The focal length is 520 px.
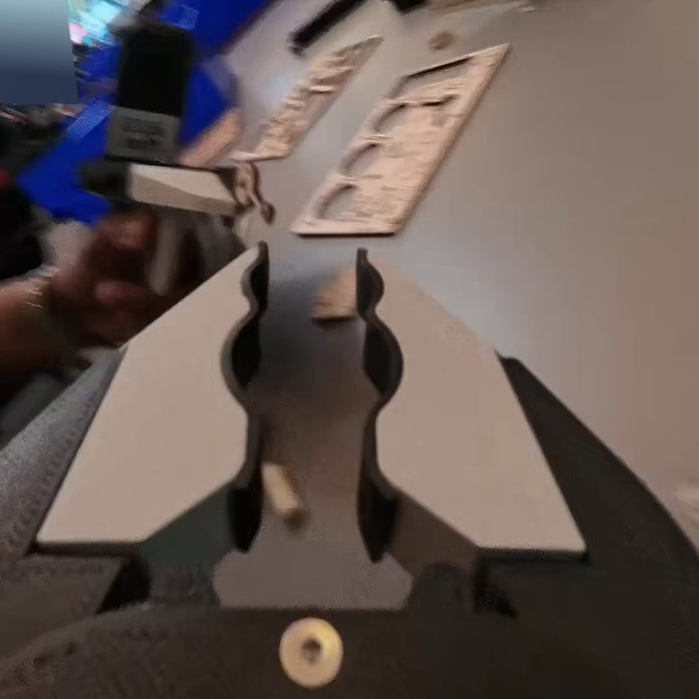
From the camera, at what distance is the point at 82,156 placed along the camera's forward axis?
23.74 inches

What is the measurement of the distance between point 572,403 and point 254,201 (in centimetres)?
13.1

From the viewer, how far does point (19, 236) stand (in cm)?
109.5

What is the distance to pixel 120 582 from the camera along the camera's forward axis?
2.43 inches

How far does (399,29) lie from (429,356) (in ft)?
1.557

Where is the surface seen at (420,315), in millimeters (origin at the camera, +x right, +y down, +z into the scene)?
(14, -8, 105)

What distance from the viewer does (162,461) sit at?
0.242 ft

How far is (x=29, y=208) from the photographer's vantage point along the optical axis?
3.662 feet

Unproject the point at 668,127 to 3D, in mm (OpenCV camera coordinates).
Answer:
(134, -95, 219)

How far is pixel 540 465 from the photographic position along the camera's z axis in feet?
0.254

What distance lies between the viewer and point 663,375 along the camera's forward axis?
0.168 m

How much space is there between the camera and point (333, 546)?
0.654ft

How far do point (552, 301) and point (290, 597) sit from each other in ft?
0.484

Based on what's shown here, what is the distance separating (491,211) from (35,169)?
60.0 centimetres
